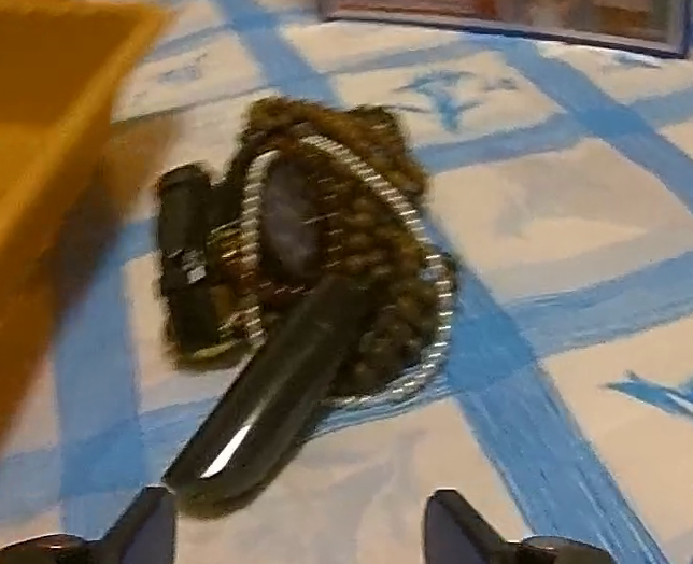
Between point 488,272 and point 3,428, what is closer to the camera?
point 3,428

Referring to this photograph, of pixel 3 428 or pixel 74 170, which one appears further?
pixel 74 170

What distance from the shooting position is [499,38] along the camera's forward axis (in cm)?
43.0

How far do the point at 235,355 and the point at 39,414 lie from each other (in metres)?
0.066

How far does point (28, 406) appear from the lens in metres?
0.242

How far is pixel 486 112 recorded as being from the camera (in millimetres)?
361

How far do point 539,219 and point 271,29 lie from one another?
0.263m

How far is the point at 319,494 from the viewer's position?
0.203 meters

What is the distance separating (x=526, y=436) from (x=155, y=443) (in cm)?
10.4

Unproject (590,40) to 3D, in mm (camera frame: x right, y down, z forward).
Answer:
(135, -133, 415)

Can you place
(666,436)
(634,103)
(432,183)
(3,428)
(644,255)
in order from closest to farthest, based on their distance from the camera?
(666,436) < (3,428) < (644,255) < (432,183) < (634,103)

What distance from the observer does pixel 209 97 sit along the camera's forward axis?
411mm

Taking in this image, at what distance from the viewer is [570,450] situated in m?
0.204

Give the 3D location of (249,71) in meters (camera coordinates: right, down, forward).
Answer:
(-0.053, -0.116, 0.431)

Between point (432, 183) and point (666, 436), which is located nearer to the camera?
point (666, 436)

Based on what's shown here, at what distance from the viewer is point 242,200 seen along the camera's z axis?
0.849 ft

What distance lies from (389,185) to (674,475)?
130 millimetres

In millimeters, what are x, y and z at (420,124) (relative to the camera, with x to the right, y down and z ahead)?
(33, -71, 357)

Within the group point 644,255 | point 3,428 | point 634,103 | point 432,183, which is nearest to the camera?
point 3,428

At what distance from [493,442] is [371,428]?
34 mm

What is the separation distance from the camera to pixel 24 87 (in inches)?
14.00

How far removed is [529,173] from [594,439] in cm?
13.8

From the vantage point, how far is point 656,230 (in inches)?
10.90
